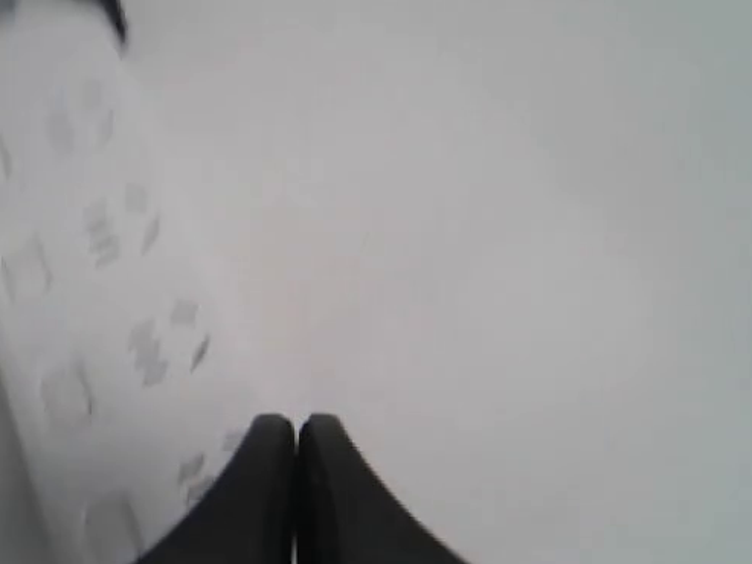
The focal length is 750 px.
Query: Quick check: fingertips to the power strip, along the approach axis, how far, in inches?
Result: 4.4 inches.
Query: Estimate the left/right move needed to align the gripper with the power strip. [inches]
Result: Left: 1.9 inches.
